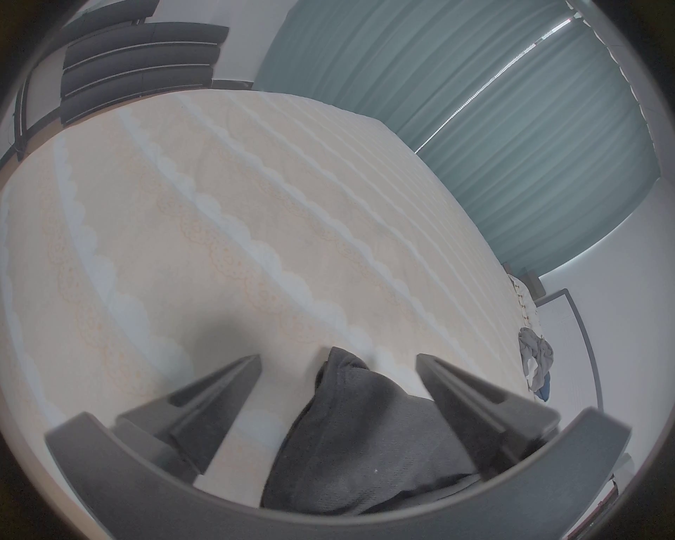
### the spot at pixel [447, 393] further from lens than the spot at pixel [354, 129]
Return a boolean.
False

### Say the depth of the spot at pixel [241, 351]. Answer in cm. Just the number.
8.2

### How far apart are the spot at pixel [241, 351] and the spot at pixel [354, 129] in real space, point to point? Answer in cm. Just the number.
56.1

